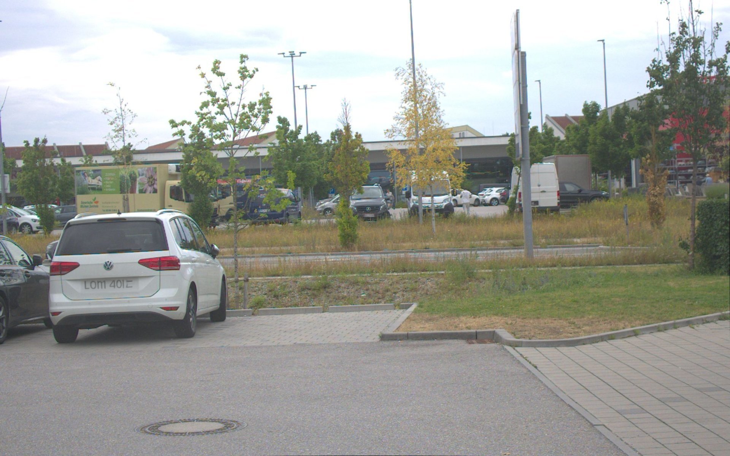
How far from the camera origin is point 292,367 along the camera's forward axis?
41.8 feet

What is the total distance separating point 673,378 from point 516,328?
13.8 feet

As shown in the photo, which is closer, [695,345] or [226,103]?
[695,345]

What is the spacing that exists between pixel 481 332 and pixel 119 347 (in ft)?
14.6

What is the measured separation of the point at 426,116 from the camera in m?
53.4

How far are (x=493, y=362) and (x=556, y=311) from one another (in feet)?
14.7

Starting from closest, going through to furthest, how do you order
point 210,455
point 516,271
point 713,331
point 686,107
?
point 210,455, point 713,331, point 686,107, point 516,271

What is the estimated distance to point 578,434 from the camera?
8647 mm

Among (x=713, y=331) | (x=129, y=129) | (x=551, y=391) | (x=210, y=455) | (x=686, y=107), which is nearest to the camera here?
(x=210, y=455)

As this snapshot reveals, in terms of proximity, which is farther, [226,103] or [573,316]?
[226,103]

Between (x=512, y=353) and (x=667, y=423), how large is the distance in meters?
4.19

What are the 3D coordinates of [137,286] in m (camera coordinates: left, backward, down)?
(2.77, -16.06, 0.77)

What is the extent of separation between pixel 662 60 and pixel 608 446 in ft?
56.4

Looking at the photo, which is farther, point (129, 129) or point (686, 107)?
point (129, 129)

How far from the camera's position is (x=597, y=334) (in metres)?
14.3

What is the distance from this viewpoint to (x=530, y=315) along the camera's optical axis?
54.6ft

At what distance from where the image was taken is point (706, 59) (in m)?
23.6

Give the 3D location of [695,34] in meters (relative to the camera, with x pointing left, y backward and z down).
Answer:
(-6.11, -23.89, -3.45)

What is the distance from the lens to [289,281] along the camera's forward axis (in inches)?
1121

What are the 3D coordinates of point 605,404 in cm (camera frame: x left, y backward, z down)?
(-186, -997, 137)

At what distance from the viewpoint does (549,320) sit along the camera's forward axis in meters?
16.0

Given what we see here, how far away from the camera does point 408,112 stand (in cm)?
5358

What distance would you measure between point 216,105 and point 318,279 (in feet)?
19.9
